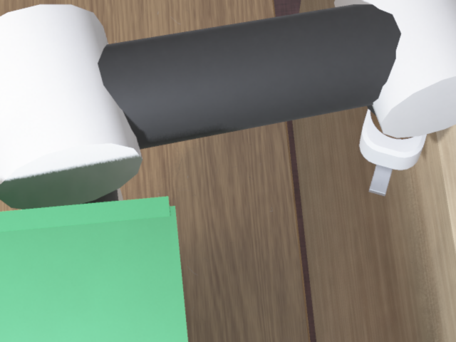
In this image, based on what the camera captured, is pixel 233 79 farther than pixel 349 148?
No

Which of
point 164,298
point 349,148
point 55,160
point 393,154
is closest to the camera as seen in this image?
point 164,298

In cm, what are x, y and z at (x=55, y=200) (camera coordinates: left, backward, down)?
(11.5, -74.2, 2.0)

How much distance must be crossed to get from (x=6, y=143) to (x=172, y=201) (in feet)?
1.571

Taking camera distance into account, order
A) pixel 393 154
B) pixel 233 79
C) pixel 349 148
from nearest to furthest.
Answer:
1. pixel 233 79
2. pixel 393 154
3. pixel 349 148

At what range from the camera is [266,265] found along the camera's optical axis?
1133 mm

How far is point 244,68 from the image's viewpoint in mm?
737

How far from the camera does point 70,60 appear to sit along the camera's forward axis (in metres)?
0.702

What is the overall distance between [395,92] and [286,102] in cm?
7.8

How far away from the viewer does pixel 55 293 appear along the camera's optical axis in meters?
0.628

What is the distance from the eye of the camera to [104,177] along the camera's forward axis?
73.2cm

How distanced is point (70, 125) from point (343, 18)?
21.3 centimetres

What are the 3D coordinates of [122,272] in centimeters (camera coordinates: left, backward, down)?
(6.1, -63.3, 5.8)

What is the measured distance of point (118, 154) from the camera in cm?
70.4

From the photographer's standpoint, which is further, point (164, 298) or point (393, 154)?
point (393, 154)

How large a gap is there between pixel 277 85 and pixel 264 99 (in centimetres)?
1.3

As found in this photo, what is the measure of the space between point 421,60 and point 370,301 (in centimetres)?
72.7

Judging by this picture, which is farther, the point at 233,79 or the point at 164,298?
the point at 233,79

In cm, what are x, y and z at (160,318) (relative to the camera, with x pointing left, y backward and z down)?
(3.8, -62.3, 8.3)

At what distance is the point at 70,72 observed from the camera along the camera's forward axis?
69.8 centimetres

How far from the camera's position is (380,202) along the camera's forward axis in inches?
52.12

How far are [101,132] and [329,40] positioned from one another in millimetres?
176

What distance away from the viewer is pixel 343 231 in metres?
1.631
